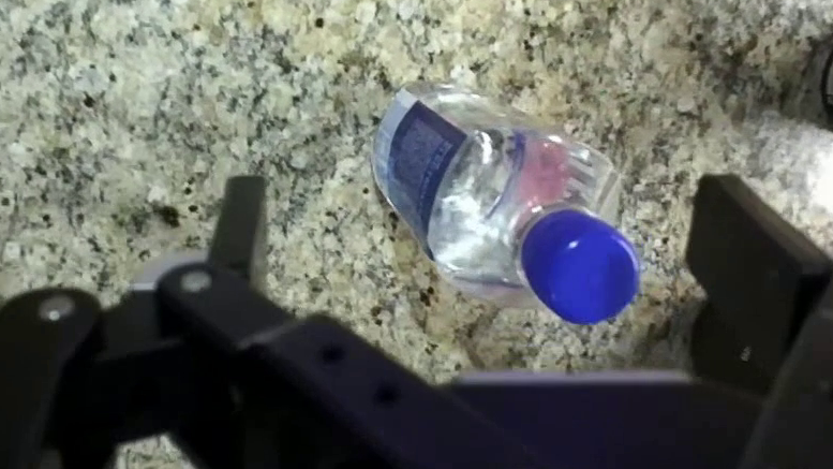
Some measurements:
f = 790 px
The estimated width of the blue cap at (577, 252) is 34 millimetres.
